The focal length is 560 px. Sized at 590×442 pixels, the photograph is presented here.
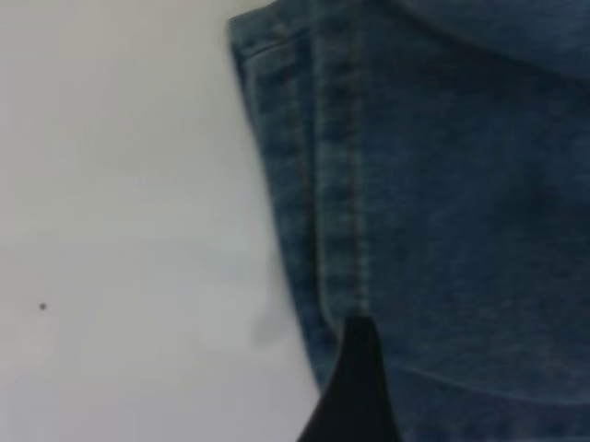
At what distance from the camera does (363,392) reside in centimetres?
9.4

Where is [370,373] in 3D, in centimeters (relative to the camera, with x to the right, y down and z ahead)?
(1.2, 2.6, 10.0)

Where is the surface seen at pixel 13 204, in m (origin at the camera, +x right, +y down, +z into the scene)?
(-0.138, -0.011, 0.273)

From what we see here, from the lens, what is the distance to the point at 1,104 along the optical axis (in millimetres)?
273

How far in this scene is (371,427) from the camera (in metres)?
0.08

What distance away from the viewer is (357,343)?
0.11m

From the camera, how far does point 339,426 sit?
0.276ft

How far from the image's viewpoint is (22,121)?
0.883ft

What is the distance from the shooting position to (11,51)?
27.1 cm

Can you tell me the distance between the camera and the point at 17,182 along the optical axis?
271 millimetres

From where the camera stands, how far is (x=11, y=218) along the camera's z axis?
0.27m
